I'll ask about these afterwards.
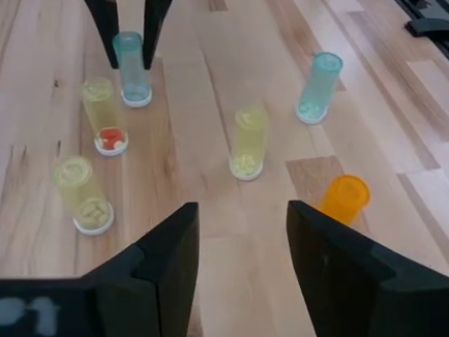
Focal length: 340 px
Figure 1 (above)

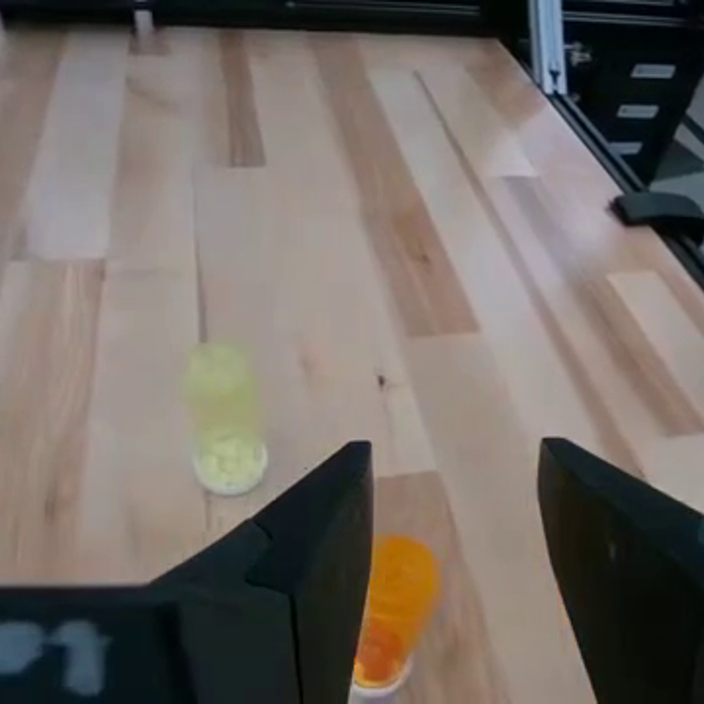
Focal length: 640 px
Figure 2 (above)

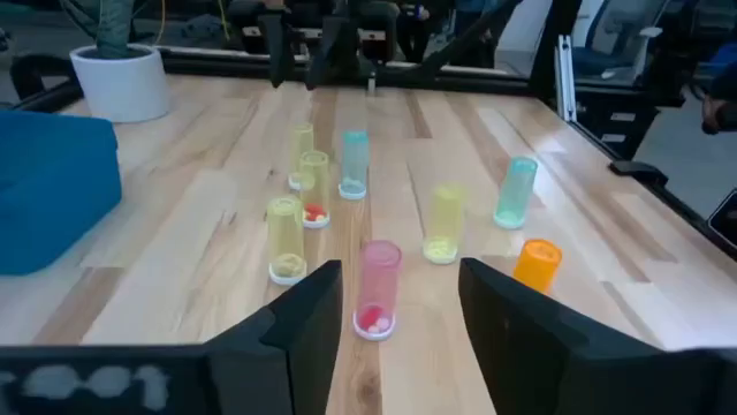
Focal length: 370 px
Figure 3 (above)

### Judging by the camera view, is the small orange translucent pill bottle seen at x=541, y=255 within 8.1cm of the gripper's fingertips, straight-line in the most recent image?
No.

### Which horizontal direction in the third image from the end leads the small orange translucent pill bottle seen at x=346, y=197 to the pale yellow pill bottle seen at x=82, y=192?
left

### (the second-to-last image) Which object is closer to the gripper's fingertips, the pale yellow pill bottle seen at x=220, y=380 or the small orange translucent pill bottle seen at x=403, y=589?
small orange translucent pill bottle

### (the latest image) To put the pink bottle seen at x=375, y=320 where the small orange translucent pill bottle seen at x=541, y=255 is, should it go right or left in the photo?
right

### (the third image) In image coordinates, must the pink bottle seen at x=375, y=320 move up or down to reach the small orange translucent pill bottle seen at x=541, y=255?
up

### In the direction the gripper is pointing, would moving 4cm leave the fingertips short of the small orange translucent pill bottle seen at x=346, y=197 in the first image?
Yes.

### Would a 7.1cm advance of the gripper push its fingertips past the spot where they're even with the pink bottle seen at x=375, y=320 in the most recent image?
No.

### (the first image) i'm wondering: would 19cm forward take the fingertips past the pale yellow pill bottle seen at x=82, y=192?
Yes.

